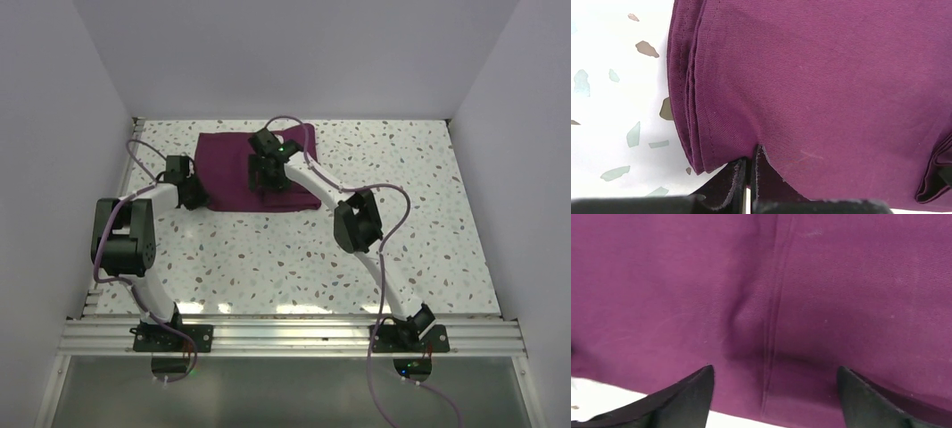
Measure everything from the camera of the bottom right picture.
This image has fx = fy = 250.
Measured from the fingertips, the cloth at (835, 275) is 6.7 centimeters away.
